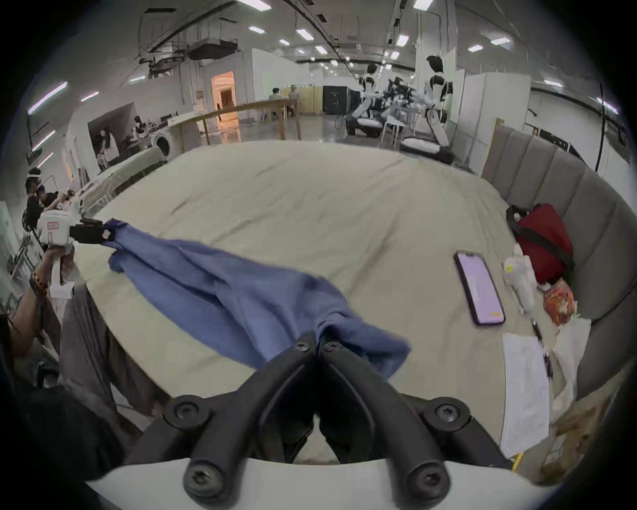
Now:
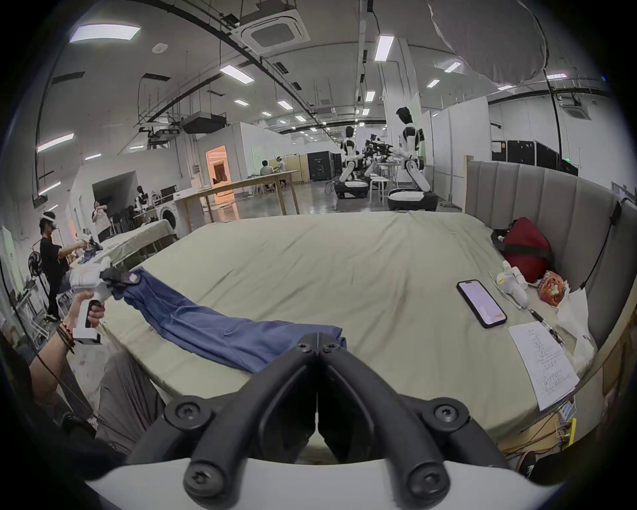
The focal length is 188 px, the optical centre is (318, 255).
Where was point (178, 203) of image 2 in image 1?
[173, 129]
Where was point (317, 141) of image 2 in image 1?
[336, 76]
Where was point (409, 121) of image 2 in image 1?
[439, 70]
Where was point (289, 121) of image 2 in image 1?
[308, 52]
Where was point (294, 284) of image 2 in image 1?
[250, 213]
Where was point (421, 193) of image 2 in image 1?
[437, 146]
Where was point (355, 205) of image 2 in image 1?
[363, 143]
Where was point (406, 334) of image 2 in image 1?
[367, 306]
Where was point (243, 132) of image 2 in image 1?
[254, 59]
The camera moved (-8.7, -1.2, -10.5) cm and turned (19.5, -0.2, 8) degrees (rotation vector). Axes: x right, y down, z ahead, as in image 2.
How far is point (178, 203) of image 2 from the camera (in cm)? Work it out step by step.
Match in image 1: (173, 129)
Lens distortion: too large to triangulate
Estimated depth: about 221.0 cm
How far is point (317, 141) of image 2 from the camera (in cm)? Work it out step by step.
Match in image 1: (336, 76)
Lens distortion: too large to triangulate
Estimated depth: about 730.2 cm
